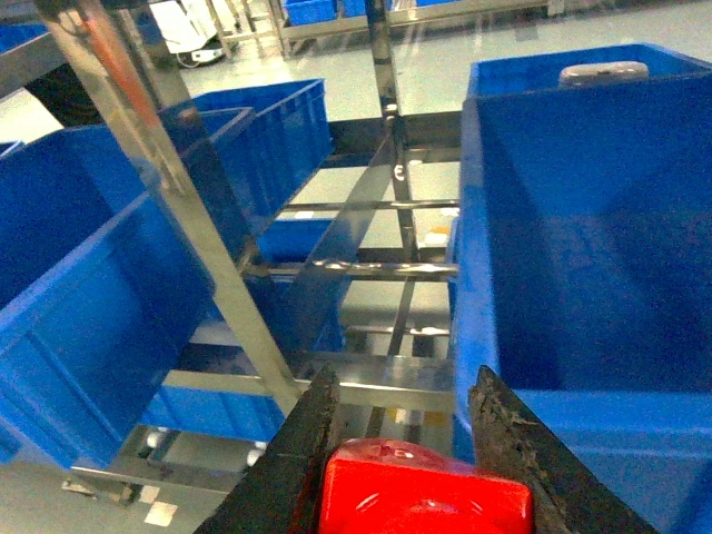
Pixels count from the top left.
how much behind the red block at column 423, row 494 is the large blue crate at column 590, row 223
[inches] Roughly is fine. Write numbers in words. Twenty inches
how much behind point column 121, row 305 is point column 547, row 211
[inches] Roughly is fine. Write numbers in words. Eight inches
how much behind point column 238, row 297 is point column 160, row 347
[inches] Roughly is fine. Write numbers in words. Four inches
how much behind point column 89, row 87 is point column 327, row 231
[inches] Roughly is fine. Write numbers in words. Thirteen inches
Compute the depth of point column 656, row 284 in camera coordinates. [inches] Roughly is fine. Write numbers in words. Eighteen inches
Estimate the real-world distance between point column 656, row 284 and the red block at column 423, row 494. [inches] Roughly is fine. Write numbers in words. Twenty inches
